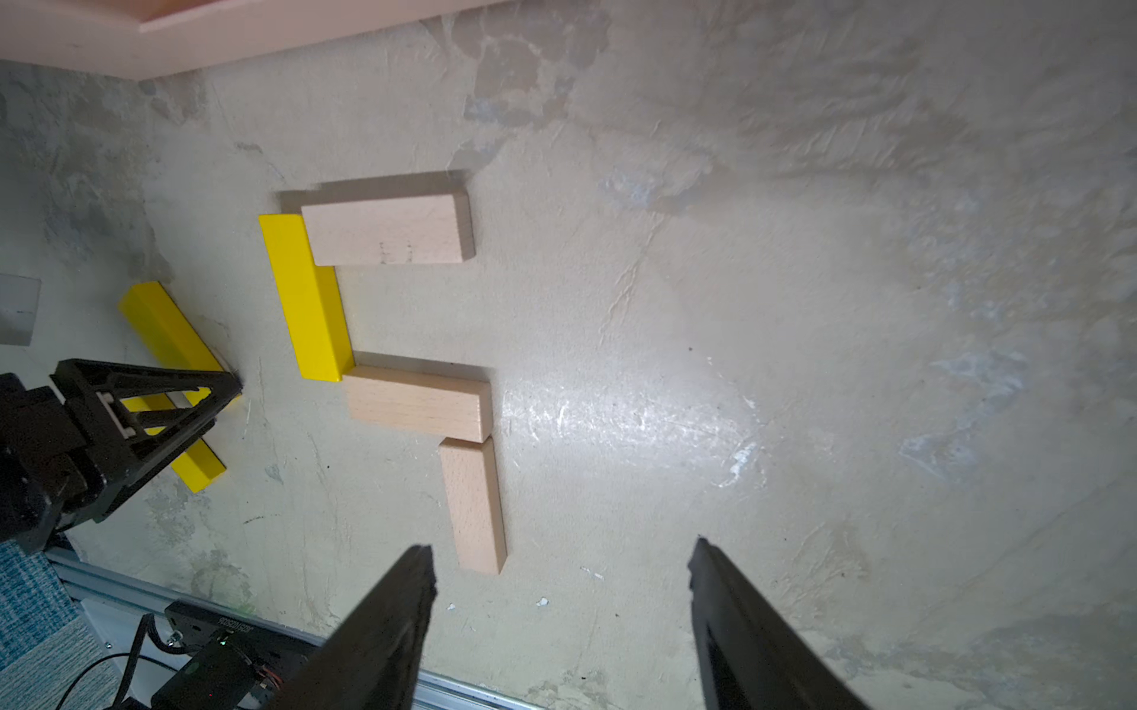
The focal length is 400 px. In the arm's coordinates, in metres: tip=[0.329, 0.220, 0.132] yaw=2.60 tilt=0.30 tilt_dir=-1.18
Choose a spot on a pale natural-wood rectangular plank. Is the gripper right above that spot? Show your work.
Pale natural-wood rectangular plank: pixel (400, 230)
Going straight down, the gripper lands at: (621, 390)
Offset right in the picture ~ -0.109 m
Offset up in the picture ~ 0.073 m
Picture right, in the arm's axes = (cos(yaw), sin(yaw)) = (cos(2.60), sin(2.60)) = (-0.857, 0.516)
Picture up, in the arm's axes = (-sin(yaw), cos(yaw)) = (-0.516, -0.857)
Move = offset right * picture right + offset up * picture up = -0.109 * (-0.857, 0.516) + 0.073 * (-0.516, -0.857) = (0.056, -0.119) m
Target = tip + move = (0.329, 0.220) + (0.056, -0.119) = (0.385, 0.101) m
Distance to move = sqrt(0.056**2 + (-0.119)**2) = 0.132 m
Lined up (within 0.02 m)? 0.132 >= 0.02, so no
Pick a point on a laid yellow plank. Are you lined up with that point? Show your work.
Laid yellow plank: pixel (163, 329)
Going straight down, the gripper lands at: (621, 390)
Offset right in the picture ~ -0.303 m
Offset up in the picture ~ 0.013 m
Picture right, in the arm's axes = (cos(yaw), sin(yaw)) = (cos(2.60), sin(2.60)) = (-0.857, 0.516)
Picture up, in the arm's axes = (-sin(yaw), cos(yaw)) = (-0.516, -0.857)
Move = offset right * picture right + offset up * picture up = -0.303 * (-0.857, 0.516) + 0.013 * (-0.516, -0.857) = (0.253, -0.167) m
Target = tip + move = (0.329, 0.220) + (0.253, -0.167) = (0.582, 0.053) m
Distance to move = sqrt(0.253**2 + (-0.167)**2) = 0.303 m
Lined up (within 0.02 m)? 0.303 >= 0.02, so no
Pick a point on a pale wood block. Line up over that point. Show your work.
Pale wood block: pixel (468, 460)
Going straight down, the gripper lands at: (621, 390)
Offset right in the picture ~ -0.087 m
Offset up in the picture ~ -0.046 m
Picture right, in the arm's axes = (cos(yaw), sin(yaw)) = (cos(2.60), sin(2.60)) = (-0.857, 0.516)
Picture up, in the arm's axes = (-sin(yaw), cos(yaw)) = (-0.516, -0.857)
Move = offset right * picture right + offset up * picture up = -0.087 * (-0.857, 0.516) + (-0.046) * (-0.516, -0.857) = (0.098, -0.005) m
Target = tip + move = (0.329, 0.220) + (0.098, -0.005) = (0.427, 0.215) m
Distance to move = sqrt(0.098**2 + (-0.005)**2) = 0.098 m
Lined up to begin with (within 0.02 m)? 0.098 >= 0.02, so no
